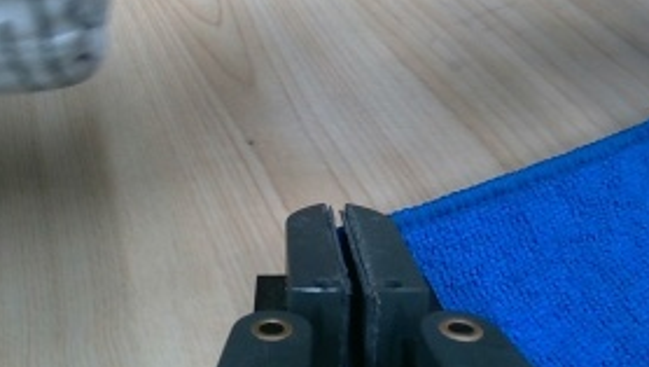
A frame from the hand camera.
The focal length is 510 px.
Would you say pixel x=421, y=258 lies more than 30 centimetres from where the camera is? Answer yes or no.
No
Find the distance between pixel x=148, y=185 and the camera. (in cm) Just the number.
16.8
Please tell me the depth of pixel x=545, y=321 as seen from the camera. (in cm) Just the number.
12.2
So which is further, pixel x=636, y=143 or pixel x=218, y=80?
pixel x=218, y=80
Estimate the real-world distance between pixel x=421, y=258 and pixel x=218, y=80. (in cm) Just the number.
10.7
